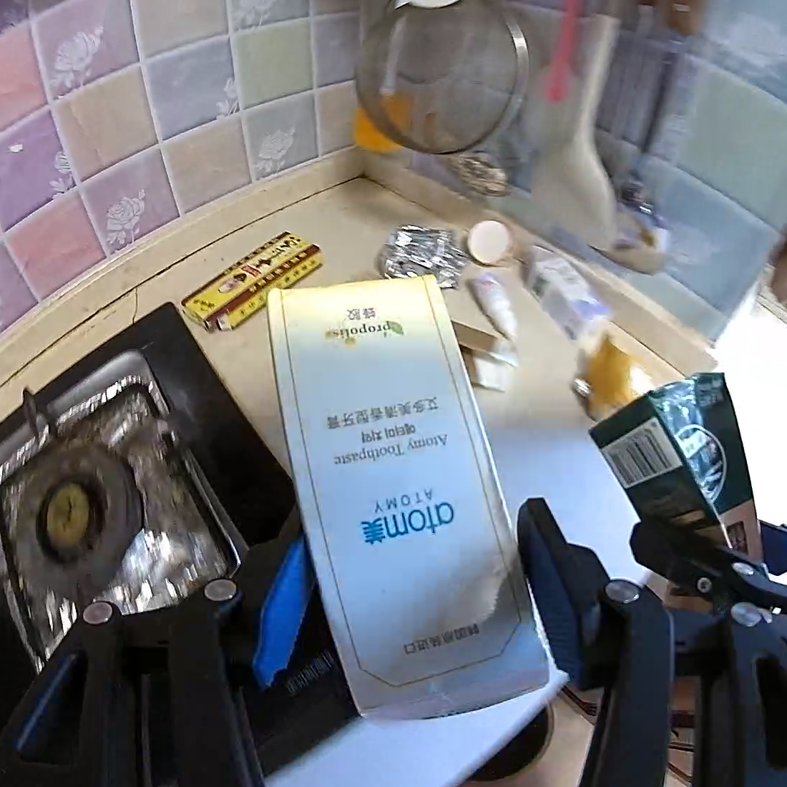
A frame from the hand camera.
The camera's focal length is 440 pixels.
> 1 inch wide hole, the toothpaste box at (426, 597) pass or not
no
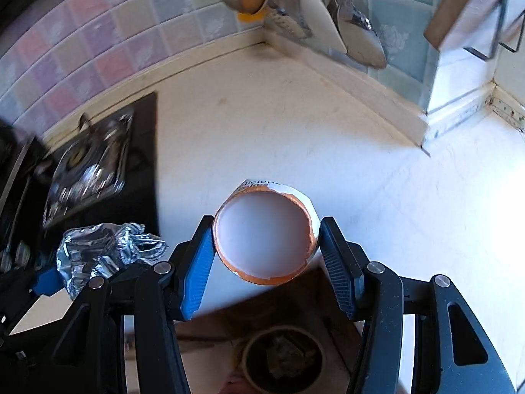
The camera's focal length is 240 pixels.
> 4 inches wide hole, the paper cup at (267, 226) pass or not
yes
